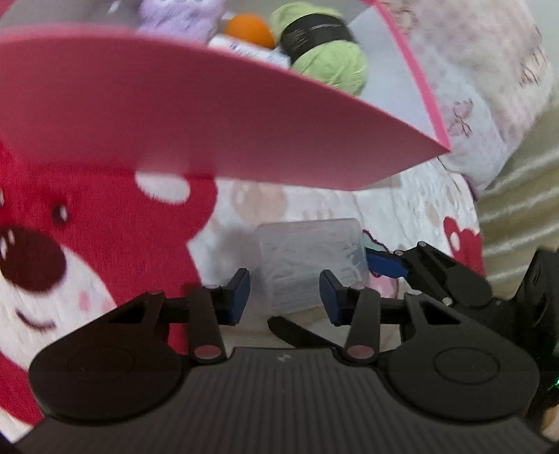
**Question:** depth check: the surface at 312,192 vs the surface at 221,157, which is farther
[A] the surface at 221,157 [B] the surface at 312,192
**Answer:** B

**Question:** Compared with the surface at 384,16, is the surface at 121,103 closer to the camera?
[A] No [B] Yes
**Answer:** B

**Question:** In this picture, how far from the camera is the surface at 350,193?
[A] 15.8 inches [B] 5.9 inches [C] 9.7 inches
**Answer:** C

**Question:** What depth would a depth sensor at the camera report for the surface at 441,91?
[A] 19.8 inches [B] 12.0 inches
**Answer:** B

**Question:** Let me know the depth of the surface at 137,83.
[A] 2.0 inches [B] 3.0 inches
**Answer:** B

